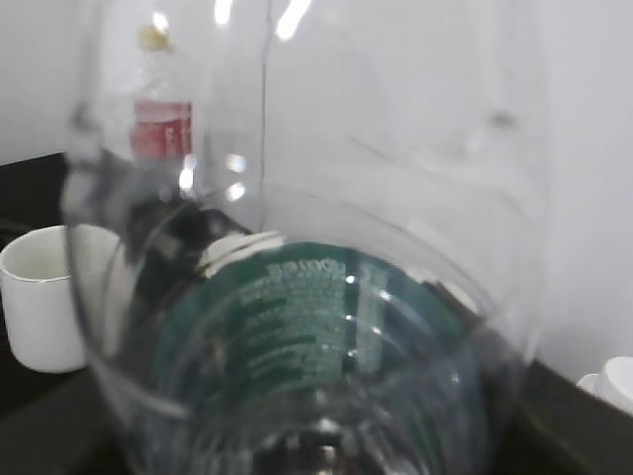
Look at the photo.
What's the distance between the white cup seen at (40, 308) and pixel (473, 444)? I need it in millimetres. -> Close to 356 mm.
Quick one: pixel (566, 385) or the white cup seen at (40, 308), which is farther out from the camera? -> My answer is the white cup seen at (40, 308).
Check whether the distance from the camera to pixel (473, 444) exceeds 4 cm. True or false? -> true
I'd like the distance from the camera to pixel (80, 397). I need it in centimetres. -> It's roughly 7.5 cm from the lens.
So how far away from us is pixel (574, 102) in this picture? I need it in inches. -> About 13.3 in from the camera.
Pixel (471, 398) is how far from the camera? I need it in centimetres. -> Close to 8.0 cm.
